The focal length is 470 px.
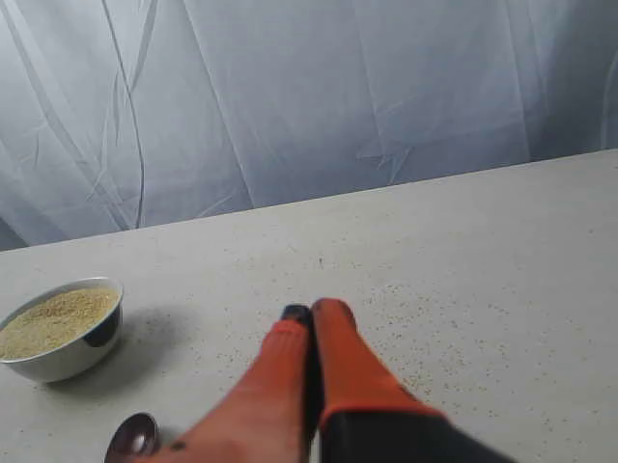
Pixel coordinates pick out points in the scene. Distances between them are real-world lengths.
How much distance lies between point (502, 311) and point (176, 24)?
2.022 ft

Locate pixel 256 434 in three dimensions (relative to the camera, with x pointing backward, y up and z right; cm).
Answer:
(-6.6, -3.1, -0.7)

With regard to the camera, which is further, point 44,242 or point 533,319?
point 44,242

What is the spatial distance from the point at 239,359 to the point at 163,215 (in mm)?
539

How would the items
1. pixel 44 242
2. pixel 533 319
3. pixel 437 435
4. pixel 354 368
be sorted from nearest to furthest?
pixel 437 435, pixel 354 368, pixel 533 319, pixel 44 242

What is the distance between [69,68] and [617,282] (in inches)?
32.05

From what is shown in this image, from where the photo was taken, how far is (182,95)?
2.582ft

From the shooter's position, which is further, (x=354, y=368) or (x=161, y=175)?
(x=161, y=175)

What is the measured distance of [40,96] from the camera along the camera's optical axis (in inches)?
32.28

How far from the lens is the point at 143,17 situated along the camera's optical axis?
0.74 meters

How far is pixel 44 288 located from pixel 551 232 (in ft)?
2.06

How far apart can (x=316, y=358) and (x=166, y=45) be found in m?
0.74

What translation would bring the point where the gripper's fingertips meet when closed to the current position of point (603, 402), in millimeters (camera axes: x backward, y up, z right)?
(-193, -91, 192)

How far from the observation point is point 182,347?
0.46 metres

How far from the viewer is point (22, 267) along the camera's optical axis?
727 millimetres

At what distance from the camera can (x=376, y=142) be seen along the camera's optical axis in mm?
789

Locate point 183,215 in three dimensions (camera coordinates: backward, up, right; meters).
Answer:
(-0.902, -0.006, -0.234)

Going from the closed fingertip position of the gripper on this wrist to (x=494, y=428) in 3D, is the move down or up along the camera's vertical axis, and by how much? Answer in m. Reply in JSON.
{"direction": "down", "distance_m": 0.108}

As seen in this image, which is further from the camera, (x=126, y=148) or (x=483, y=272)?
(x=126, y=148)

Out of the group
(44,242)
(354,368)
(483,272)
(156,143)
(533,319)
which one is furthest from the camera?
(44,242)

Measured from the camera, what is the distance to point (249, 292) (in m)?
0.52

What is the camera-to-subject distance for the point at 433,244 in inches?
20.74

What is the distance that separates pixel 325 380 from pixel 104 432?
368 mm

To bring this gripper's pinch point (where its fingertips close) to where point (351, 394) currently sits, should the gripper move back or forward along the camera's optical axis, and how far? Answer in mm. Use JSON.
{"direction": "back", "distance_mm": 43}

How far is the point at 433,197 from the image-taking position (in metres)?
0.63

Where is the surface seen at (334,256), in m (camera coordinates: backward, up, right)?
(-0.553, -0.051, 0.031)

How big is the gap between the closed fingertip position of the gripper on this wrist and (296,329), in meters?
0.02
